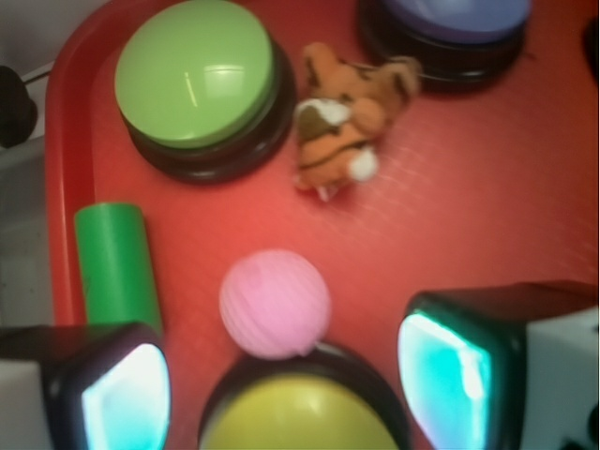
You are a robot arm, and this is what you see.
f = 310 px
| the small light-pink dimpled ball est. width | 0.041m |
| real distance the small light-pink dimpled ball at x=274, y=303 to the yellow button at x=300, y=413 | 0.037m |
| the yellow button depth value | 0.100m |
